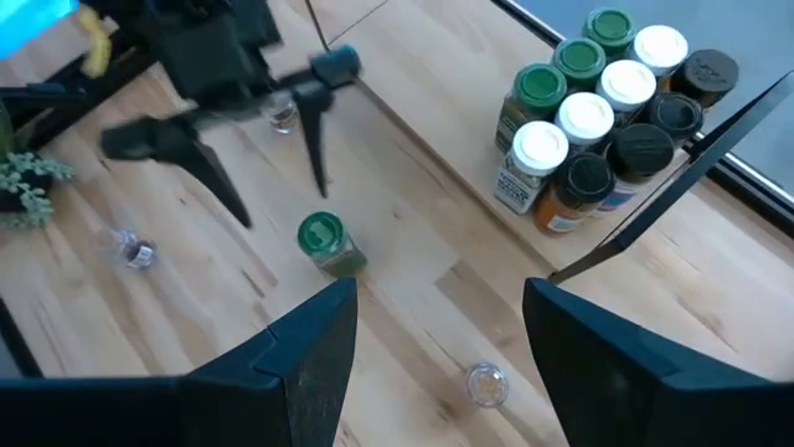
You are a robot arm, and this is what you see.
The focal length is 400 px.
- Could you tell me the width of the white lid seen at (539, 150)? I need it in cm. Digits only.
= 4.7
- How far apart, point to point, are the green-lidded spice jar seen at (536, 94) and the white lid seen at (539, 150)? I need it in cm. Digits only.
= 5.4
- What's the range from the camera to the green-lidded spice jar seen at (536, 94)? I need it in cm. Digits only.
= 34.5
